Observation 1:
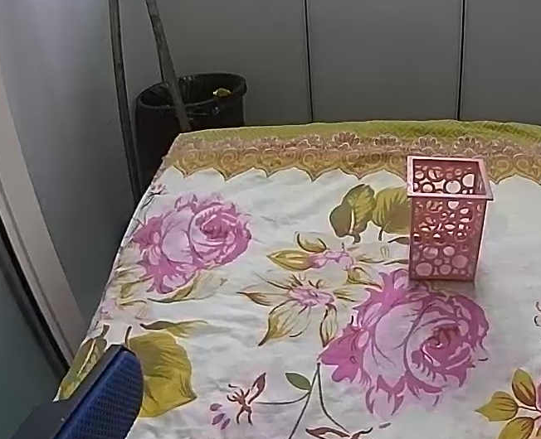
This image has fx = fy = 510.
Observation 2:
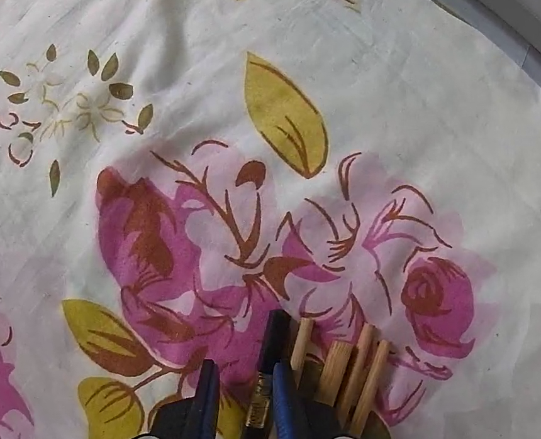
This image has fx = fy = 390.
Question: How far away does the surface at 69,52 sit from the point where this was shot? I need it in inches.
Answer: 5.5 in.

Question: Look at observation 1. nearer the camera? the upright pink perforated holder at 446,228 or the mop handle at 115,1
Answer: The upright pink perforated holder.

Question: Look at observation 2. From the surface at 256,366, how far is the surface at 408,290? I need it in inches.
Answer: 2.4 in.

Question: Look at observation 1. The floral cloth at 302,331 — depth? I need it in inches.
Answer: 17.6 in.

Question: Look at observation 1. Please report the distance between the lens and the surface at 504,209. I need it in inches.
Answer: 22.4 in.

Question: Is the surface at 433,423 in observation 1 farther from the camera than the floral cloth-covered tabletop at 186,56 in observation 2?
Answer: Yep.

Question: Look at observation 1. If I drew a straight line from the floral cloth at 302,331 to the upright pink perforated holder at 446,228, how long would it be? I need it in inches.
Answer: 6.3 in.

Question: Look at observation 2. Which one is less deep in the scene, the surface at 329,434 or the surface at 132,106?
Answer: The surface at 329,434.

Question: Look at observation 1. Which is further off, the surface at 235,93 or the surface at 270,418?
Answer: The surface at 235,93.

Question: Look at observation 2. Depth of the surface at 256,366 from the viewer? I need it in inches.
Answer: 4.9 in.

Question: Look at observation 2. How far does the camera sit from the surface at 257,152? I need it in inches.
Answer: 5.3 in.

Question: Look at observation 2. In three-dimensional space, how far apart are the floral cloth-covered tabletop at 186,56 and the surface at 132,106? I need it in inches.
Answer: 1.1 in.

